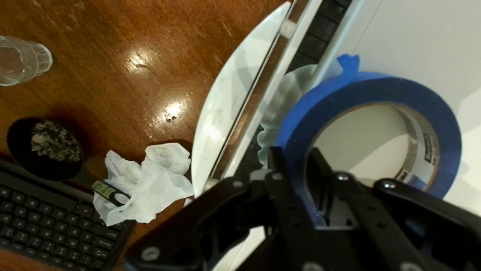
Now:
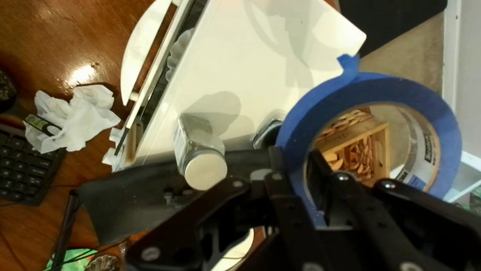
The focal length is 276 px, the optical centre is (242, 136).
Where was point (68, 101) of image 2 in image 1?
[140, 163]
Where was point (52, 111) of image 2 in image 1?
[122, 174]
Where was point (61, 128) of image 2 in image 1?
[129, 197]
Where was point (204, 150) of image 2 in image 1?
out of view
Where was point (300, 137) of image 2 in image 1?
moved
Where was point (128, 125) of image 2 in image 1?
hidden
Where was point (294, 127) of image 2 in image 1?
moved
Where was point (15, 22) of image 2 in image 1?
[89, 74]
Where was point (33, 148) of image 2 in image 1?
[100, 217]
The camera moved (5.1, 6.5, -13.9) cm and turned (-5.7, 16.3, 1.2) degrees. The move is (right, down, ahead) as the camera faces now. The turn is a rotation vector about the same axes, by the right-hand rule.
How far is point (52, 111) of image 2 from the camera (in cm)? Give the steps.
In image 1: (122, 174)
Lens distortion: small
Corrected for the turn = (122, 174) rotated by (5.7, -16.3, -1.2) degrees = (15, 155)
Disparity in y = 155 − 111 = 44 px
Pixels from centre = 155 − 136 = 19 px
Depth = (focal length × move down − pixels from centre × move ahead) / disparity = (276 × 6.5 − 19 × (-13.9)) / 44 = (1794 − (-264.1)) / 44 = 2058.1 / 44 = 46.8 cm
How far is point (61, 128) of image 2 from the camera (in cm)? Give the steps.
In image 1: (129, 197)
Lens distortion: small
Corrected for the turn = (129, 197) rotated by (5.7, -16.3, -1.2) degrees = (27, 180)
Disparity in y = 180 − 128 = 52 px
Pixels from centre = 180 − 136 = 44 px
Depth = (focal length × move down − pixels from centre × move ahead) / disparity = (276 × 6.5 − 44 × (-13.9)) / 52 = (1794 − (-611.6)) / 52 = 2405.6 / 52 = 46.3 cm
